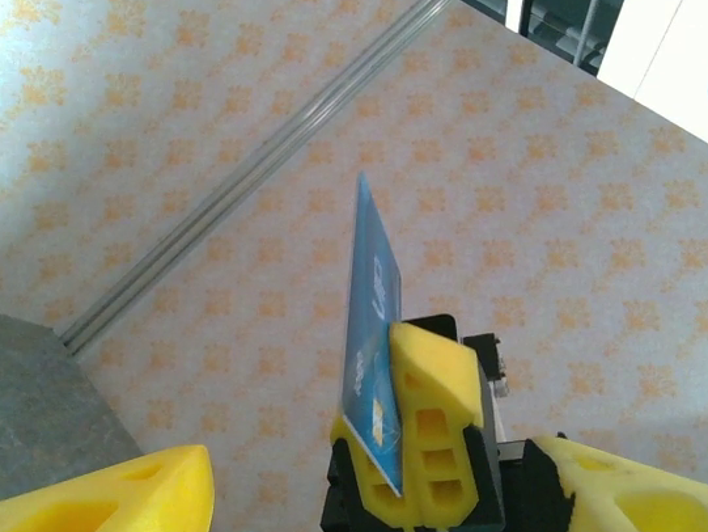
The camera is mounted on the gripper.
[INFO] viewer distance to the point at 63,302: 82.2 centimetres
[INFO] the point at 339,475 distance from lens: 16.4 centimetres
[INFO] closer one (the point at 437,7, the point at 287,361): the point at 287,361
